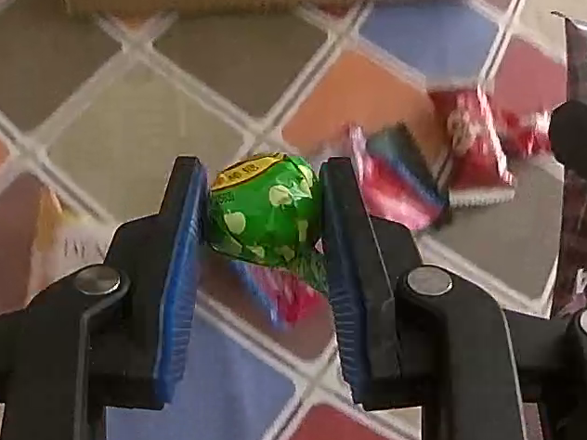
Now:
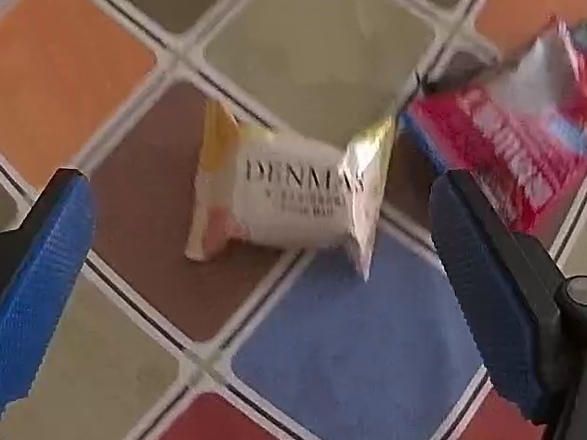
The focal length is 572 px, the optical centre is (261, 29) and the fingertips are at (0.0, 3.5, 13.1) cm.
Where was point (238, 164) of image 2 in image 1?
[59, 244]
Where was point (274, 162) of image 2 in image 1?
[86, 243]
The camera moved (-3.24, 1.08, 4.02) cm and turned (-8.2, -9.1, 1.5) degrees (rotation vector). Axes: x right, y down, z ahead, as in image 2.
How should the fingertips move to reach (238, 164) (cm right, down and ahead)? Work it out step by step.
Match in image 1: (59, 244)
Lens distortion: too large to triangulate
Depth ≈ 15.9 cm
Right of the camera = (x - centre x) · depth / focal length = (238 - 261) · 15.9 / 572 = -0.6 cm
Down from the camera = (y - centre y) · depth / focal length = (164 - 29) · 15.9 / 572 = 3.8 cm
Offset = (right, down, depth) - fingertips = (-0.6, 3.8, 15.9) - (0.0, 3.5, 13.1) = (-0.6, 0.3, 2.8) cm
If I closed now, would that point be between the fingertips? no
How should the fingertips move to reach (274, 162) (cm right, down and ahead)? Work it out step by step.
Match in image 1: (86, 243)
Lens distortion: too large to triangulate
Depth ≈ 15.7 cm
Right of the camera = (x - centre x) · depth / focal length = (274 - 261) · 15.7 / 572 = 0.4 cm
Down from the camera = (y - centre y) · depth / focal length = (162 - 29) · 15.7 / 572 = 3.7 cm
Offset = (right, down, depth) - fingertips = (0.4, 3.7, 15.7) - (0.0, 3.5, 13.1) = (0.4, 0.2, 2.6) cm
If I closed now, would that point be between the fingertips? no
